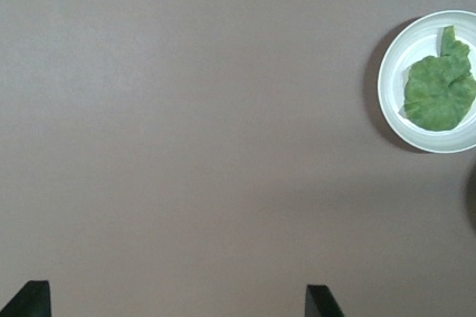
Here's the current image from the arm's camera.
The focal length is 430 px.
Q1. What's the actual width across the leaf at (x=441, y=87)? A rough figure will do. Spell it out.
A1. One hundred sixteen millimetres.

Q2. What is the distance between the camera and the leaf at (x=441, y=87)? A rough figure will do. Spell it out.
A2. Six hundred eight millimetres.

